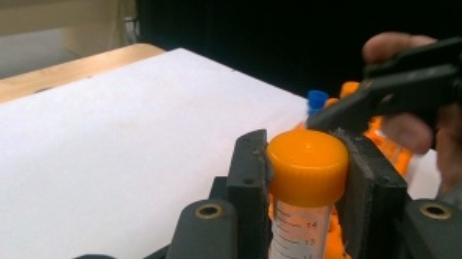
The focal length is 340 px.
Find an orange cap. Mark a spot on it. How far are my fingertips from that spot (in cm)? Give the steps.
Where the fingertips would meet: pixel (296, 160), depth: about 11.2 cm
Orange cap: pixel (308, 167), depth: about 7.6 cm
Forward = object depth - fingertip depth = 7.6 - 11.2 = -3.6 cm
Right of the fingertips: about -0.1 cm
Down from the fingertips: about 0.1 cm
Distance = sqrt(forward^2 + right^2 + down^2) = sqrt((-3.6)^2 + (-0.1)^2 + 0.1^2) = 3.6 cm
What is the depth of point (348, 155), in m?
0.081
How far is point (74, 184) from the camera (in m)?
0.330
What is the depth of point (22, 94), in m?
0.474
